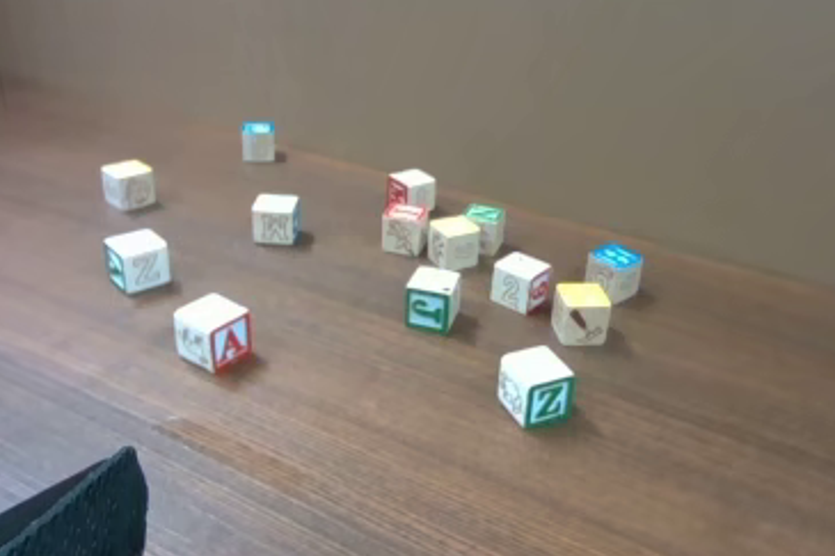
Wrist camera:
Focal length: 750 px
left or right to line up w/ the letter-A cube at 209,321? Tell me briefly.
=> Confirmed: left.
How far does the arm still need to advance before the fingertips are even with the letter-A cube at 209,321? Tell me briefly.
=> 28.2cm from the fingertips.
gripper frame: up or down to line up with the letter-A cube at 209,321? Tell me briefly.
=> The gripper should go down.
